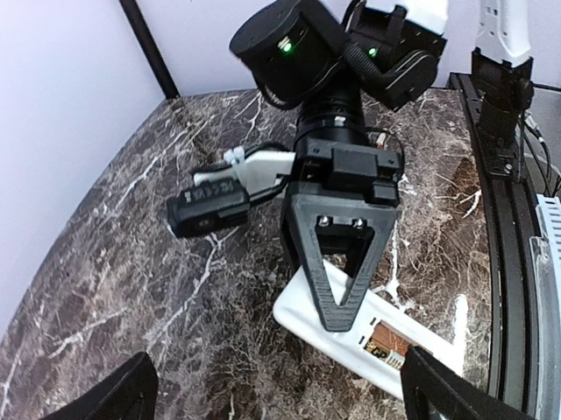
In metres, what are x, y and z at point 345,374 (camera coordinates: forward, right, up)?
(0.248, 0.068, -0.153)

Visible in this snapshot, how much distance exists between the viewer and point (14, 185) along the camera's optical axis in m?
0.423

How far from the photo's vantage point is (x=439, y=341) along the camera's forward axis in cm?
16.3

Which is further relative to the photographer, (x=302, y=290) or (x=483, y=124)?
(x=483, y=124)

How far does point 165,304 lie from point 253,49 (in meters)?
0.303

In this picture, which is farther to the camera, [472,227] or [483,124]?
[483,124]

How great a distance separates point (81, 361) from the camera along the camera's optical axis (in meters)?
0.312

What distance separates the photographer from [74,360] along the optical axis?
1.032ft

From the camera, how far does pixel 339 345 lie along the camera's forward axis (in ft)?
0.525

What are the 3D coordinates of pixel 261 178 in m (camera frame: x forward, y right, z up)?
(0.197, -0.008, 0.021)

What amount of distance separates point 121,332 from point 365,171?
347 millimetres

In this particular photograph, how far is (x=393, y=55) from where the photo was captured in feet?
0.631

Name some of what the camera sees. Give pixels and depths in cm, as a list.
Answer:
- black frame rail [504, 262]: 26.5 cm
- remote [307, 315]: 16.6 cm

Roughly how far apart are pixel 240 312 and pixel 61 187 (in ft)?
1.607

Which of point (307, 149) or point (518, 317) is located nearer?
point (307, 149)

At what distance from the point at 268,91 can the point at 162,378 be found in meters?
0.309

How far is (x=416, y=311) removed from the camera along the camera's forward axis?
0.875 ft

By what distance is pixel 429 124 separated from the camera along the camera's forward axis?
0.429 m
